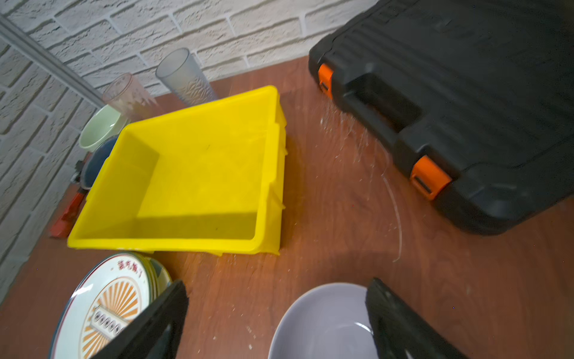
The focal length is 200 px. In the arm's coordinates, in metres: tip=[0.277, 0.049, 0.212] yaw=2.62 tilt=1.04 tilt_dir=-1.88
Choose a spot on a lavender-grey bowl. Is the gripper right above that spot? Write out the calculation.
Lavender-grey bowl: pixel (326, 323)
Spot straight below the gripper: (321, 296)
Offset right in the image ≈ -0.002 m
Offset up in the image ≈ -0.025 m
Image right, in the arm's axes = (cos(yaw), sin(yaw)) = (cos(2.62), sin(2.62)) = (-0.867, 0.498)
Image up, in the arm's axes = (-sin(yaw), cos(yaw)) = (-0.498, -0.867)
Move = offset right * image right + offset up * image up = -0.002 * (-0.867, 0.498) + (-0.025) * (-0.498, -0.867) = (0.014, 0.021) m
New position = tip + move = (0.277, 0.049) + (0.014, 0.021) = (0.291, 0.070) m
Length of the move = sqrt(0.014^2 + 0.021^2) = 0.025 m
Lined up (within 0.02 m)? 0.025 >= 0.02, so no
